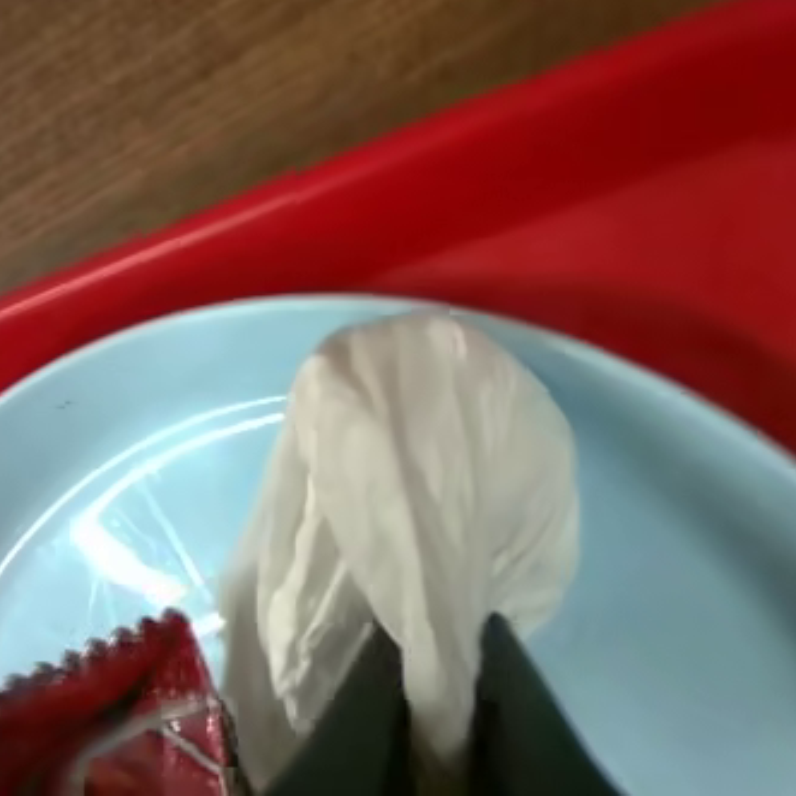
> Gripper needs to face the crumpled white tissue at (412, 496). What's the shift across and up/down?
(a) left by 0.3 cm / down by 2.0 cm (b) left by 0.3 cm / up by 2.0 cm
b
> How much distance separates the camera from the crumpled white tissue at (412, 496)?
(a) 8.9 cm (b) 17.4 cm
a
